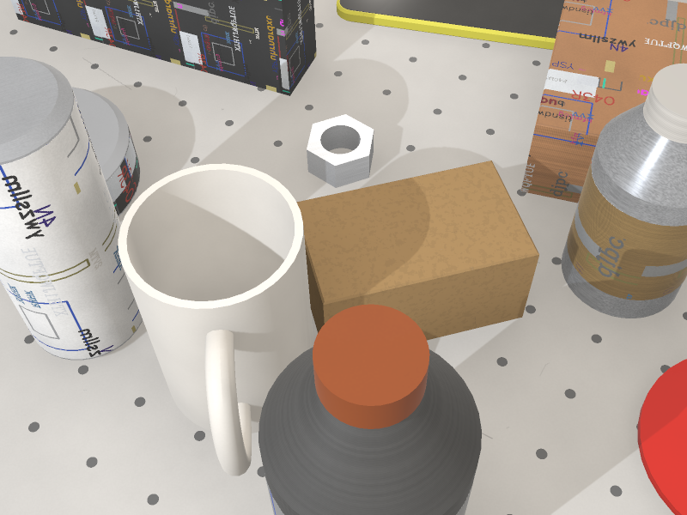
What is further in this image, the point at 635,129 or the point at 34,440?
the point at 34,440

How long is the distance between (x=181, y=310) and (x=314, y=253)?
0.084m

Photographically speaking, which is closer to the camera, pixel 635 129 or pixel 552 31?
pixel 635 129

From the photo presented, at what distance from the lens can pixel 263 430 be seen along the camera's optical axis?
0.254 meters

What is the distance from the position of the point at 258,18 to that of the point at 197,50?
5.4cm

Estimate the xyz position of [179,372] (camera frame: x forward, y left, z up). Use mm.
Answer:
(329, 63, -44)

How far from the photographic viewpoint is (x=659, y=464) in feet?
1.141

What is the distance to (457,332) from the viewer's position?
390mm

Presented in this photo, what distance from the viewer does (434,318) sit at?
0.374 meters

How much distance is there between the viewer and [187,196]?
33.0 centimetres

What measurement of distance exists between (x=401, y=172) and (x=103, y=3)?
0.197m

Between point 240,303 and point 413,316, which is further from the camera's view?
point 413,316

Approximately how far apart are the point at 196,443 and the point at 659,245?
208 millimetres

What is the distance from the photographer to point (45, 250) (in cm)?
31.9

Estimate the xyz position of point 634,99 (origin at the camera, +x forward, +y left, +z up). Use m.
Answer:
(0.410, -0.138, 0.075)

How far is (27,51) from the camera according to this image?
0.513 meters

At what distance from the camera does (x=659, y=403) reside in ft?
1.194
